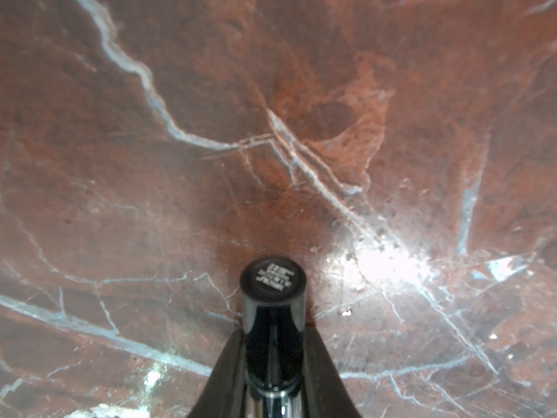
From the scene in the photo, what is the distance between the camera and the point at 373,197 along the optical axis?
0.071 m

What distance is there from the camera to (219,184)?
7.0 centimetres

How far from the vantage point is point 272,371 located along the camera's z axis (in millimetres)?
71

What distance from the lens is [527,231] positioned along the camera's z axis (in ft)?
0.247

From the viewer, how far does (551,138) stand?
0.210 feet

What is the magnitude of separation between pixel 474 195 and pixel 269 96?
2.59 inches

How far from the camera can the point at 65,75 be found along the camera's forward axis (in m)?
0.059

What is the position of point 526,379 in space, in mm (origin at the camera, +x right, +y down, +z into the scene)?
(109, 70, 105)

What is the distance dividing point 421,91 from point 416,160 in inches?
0.67

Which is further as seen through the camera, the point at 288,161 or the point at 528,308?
the point at 528,308

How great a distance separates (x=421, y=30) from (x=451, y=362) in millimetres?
118

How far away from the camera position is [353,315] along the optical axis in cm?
9.1

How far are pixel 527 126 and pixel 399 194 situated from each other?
1.37 inches

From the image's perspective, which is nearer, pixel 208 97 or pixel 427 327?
pixel 208 97

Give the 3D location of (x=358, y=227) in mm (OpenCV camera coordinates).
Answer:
(25, 6, 76)

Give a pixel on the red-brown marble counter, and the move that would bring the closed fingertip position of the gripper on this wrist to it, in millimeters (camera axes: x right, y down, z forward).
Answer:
(87,181), offset (-57, -58, -25)

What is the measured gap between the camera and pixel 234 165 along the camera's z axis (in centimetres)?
6.8

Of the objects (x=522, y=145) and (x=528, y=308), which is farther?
(x=528, y=308)
